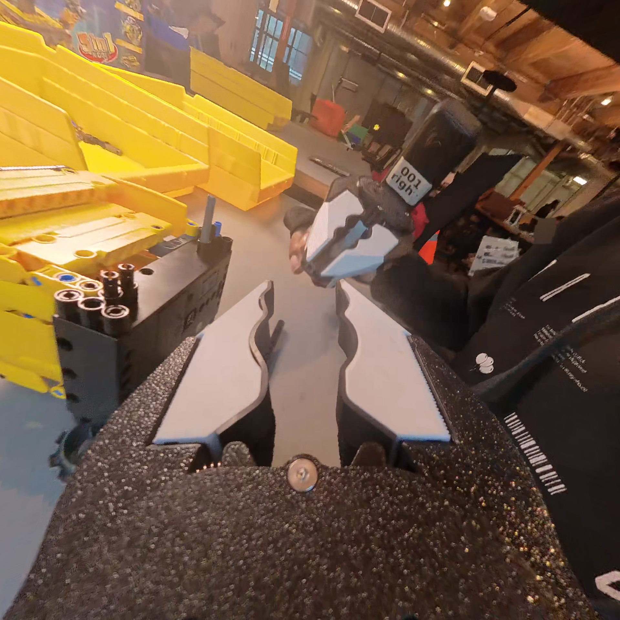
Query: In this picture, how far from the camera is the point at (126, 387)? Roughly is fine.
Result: 11 centimetres
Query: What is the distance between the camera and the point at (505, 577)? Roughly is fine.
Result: 4 centimetres
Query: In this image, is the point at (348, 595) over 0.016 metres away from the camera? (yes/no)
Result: yes
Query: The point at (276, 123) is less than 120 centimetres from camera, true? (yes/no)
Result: yes
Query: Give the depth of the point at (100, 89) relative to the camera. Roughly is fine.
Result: 39 centimetres
